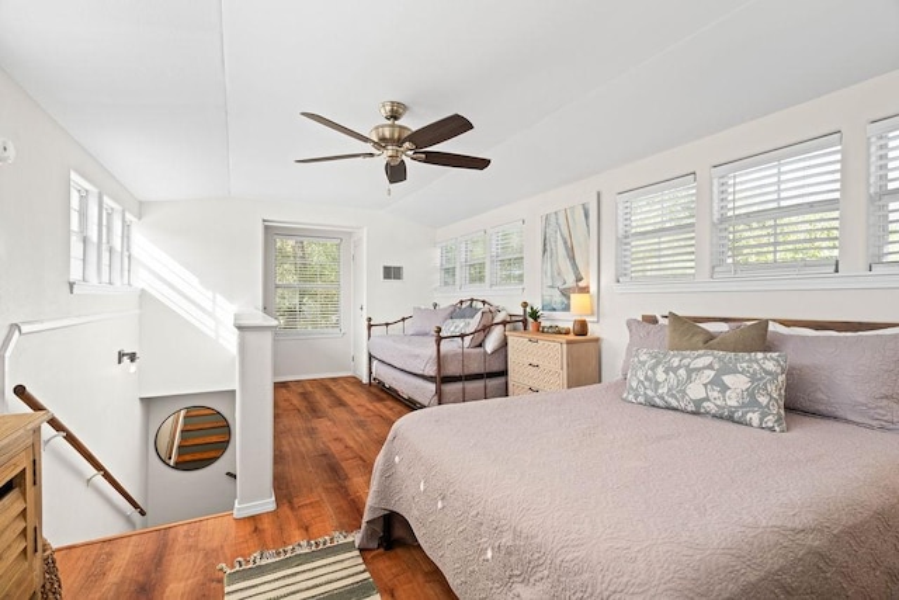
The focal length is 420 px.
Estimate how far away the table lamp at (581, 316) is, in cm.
354.3
